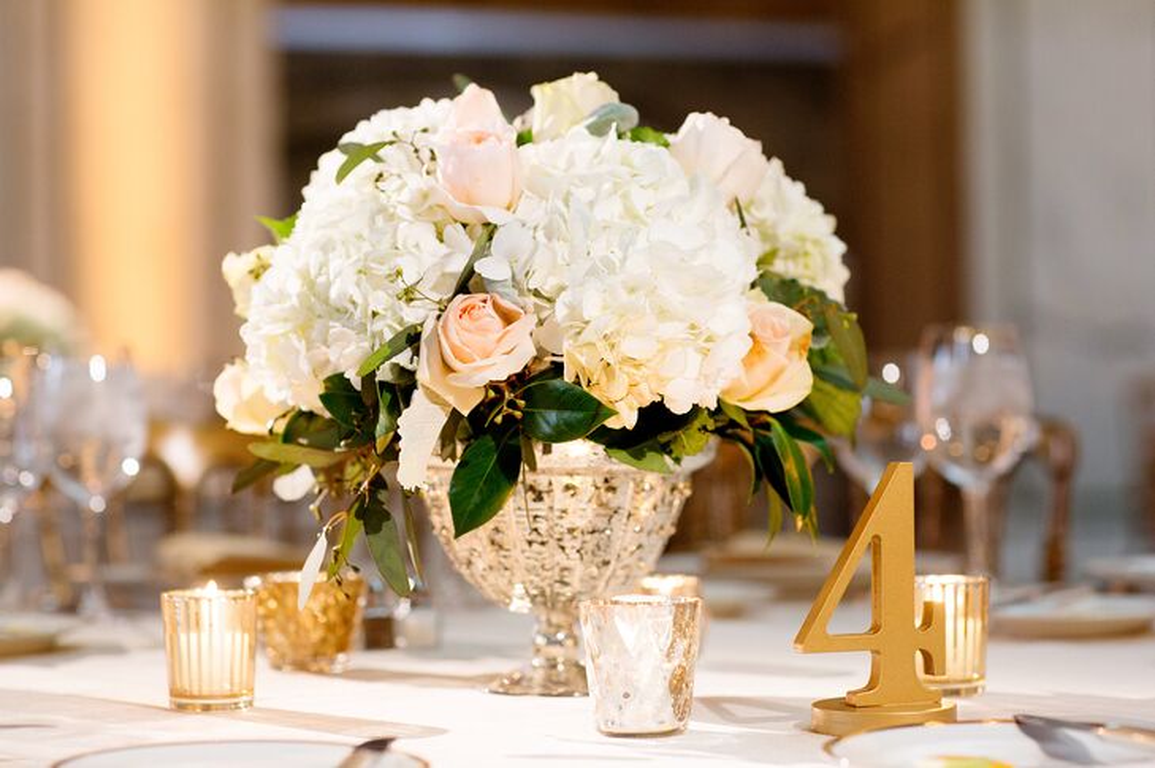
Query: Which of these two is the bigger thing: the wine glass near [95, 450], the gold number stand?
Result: wine glass
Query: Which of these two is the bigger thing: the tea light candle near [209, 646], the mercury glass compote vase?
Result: mercury glass compote vase
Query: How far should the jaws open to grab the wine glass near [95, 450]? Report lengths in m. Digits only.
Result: 0.07
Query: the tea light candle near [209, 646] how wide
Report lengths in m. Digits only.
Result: 0.05
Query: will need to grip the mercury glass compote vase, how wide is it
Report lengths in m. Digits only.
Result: 0.13
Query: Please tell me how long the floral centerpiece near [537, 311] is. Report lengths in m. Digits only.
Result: 0.37
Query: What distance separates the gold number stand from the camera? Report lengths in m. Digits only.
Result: 1.56
